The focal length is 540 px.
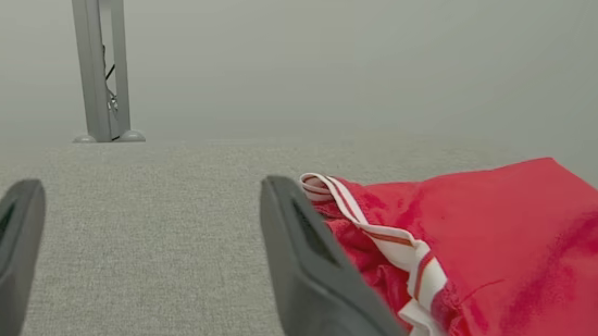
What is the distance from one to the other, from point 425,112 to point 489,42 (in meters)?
0.13

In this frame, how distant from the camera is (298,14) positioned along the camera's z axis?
0.77 metres

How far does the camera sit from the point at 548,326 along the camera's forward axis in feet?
0.97

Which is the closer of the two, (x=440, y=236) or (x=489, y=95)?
(x=440, y=236)

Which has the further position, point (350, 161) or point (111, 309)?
point (350, 161)

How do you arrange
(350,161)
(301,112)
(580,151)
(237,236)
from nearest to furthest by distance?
(237,236), (350,161), (301,112), (580,151)

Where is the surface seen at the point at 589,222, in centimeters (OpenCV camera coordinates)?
(17.1, 3.1, 39.1)

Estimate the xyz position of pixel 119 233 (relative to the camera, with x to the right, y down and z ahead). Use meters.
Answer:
(-0.117, 0.045, 0.348)

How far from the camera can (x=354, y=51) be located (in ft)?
2.68

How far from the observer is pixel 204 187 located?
0.42 metres

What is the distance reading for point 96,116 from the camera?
2.507 feet

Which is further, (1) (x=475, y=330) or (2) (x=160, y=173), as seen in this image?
(2) (x=160, y=173)

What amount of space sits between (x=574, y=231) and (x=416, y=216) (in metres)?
0.09

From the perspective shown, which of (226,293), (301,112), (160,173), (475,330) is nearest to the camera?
(475,330)

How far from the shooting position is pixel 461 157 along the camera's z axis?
528mm

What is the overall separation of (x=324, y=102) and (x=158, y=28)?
27.5cm

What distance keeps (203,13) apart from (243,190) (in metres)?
0.40

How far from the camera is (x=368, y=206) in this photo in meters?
0.37

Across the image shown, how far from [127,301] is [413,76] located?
2.133ft

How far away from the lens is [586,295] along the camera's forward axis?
12.98 inches

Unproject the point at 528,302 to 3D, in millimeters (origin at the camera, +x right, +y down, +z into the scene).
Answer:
(106, 63, 307)

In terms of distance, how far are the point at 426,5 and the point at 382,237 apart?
56.3 centimetres

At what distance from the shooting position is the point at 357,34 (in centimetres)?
80.2
